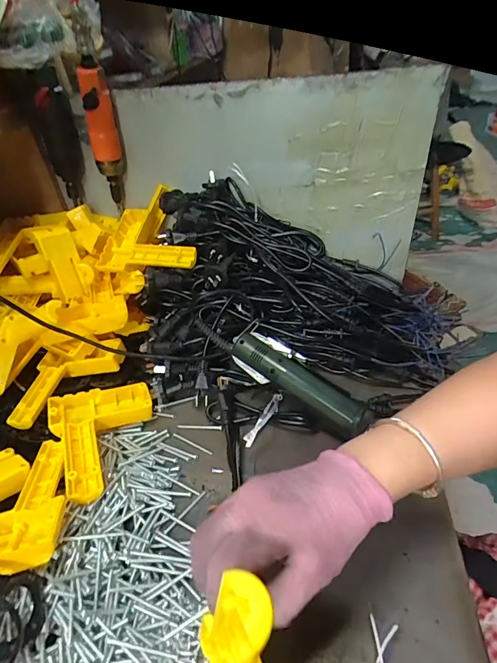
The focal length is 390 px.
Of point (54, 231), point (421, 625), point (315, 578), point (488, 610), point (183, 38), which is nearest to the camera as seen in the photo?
point (315, 578)

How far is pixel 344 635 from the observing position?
32.3cm

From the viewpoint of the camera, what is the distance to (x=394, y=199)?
23.98 inches

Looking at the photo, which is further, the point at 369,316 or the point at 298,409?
the point at 369,316

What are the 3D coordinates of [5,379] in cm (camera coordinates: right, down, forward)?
(-31.3, 6.2, 50.3)

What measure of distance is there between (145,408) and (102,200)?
38.7 cm

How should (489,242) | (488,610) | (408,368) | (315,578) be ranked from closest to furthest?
1. (315,578)
2. (488,610)
3. (408,368)
4. (489,242)

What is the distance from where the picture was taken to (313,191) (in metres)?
0.613

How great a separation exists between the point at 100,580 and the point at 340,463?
0.243 m

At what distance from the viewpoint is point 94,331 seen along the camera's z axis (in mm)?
528

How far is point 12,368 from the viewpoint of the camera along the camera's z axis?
0.513m

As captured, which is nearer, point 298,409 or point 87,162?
point 298,409

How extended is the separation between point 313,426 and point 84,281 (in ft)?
1.287

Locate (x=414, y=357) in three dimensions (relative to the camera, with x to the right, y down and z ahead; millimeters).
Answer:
(226, 35, 532)

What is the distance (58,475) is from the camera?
40.5cm

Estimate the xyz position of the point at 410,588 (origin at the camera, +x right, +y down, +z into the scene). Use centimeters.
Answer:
(14.3, 22.7, 34.4)

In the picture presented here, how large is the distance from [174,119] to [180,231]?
16.8 centimetres

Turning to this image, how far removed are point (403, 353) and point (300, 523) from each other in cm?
35.3

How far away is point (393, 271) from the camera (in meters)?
0.667

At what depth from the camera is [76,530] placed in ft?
1.236

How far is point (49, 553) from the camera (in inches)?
12.90

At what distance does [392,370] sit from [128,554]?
14.83 inches

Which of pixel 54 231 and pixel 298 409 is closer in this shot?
pixel 298 409
